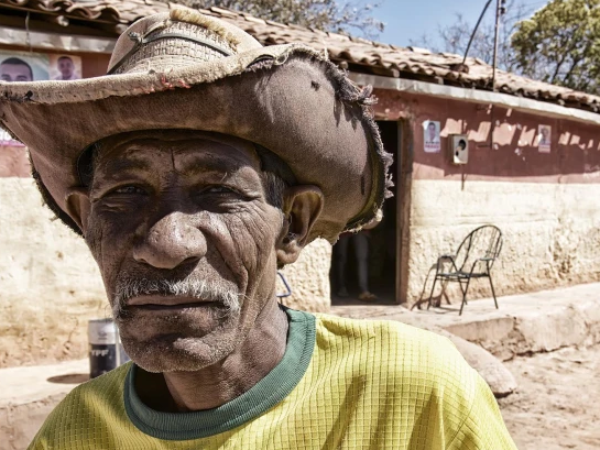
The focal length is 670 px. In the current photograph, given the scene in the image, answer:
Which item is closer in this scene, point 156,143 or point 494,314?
point 156,143

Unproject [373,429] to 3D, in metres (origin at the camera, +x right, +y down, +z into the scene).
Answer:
(0.13, 0.37, 1.21)

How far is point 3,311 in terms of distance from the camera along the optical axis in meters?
5.16

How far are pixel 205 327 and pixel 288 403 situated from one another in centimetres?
24

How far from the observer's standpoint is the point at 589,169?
31.1ft

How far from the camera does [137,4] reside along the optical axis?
647 cm

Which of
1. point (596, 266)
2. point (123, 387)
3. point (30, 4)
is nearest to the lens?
point (123, 387)

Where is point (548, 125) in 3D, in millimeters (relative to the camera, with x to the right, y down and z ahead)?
(3328, -1327, 8835)

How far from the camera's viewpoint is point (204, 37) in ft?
4.04

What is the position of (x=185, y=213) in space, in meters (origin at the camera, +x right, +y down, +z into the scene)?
(-0.20, -0.02, 1.18)

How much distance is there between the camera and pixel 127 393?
143cm

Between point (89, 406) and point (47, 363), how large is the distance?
4.17 m

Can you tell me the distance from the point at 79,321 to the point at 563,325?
5271 mm

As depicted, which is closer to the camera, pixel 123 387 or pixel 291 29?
pixel 123 387

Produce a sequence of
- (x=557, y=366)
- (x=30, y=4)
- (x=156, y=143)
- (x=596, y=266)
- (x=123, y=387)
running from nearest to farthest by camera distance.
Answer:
(x=156, y=143) → (x=123, y=387) → (x=30, y=4) → (x=557, y=366) → (x=596, y=266)

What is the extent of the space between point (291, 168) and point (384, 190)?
296 millimetres

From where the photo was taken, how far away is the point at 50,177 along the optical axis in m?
1.43

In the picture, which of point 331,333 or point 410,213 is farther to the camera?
point 410,213

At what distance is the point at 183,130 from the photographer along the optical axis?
3.95 ft

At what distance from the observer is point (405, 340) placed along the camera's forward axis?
1294mm

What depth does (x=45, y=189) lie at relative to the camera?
152cm

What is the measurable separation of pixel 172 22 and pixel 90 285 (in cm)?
457

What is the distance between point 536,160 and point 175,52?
8.28m
